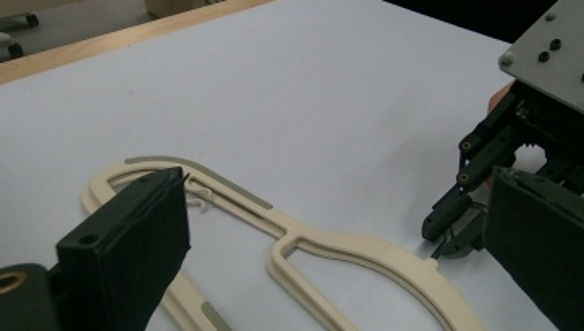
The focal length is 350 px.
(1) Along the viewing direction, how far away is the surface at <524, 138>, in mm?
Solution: Around 218 mm.
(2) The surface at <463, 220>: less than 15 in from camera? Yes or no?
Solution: Yes.
